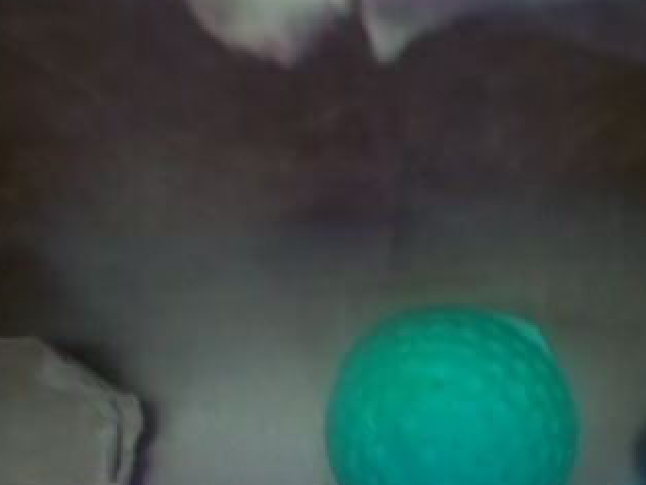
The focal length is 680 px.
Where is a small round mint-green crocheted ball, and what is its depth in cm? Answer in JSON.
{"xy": [452, 416], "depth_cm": 9.4}
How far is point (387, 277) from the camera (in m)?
0.133
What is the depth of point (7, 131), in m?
0.106
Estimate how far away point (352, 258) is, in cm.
13.3
